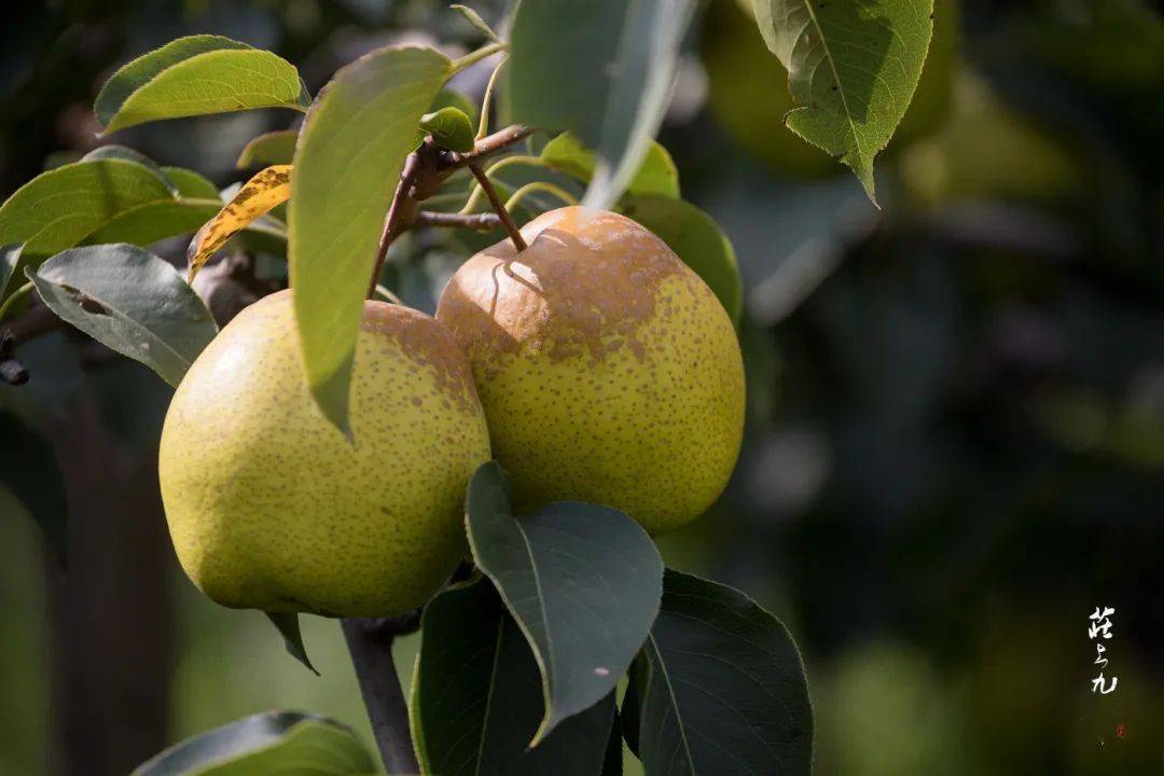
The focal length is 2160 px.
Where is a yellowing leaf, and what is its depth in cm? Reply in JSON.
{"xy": [240, 213], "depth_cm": 56.6}
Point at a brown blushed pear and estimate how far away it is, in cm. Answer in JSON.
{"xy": [601, 368], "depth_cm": 54.3}
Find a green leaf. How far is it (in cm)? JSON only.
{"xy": [351, 201], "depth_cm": 48.7}
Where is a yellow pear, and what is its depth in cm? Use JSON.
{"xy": [317, 481], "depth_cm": 50.7}
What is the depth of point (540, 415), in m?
0.545
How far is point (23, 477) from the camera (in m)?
0.678
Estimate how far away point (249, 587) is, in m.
0.518
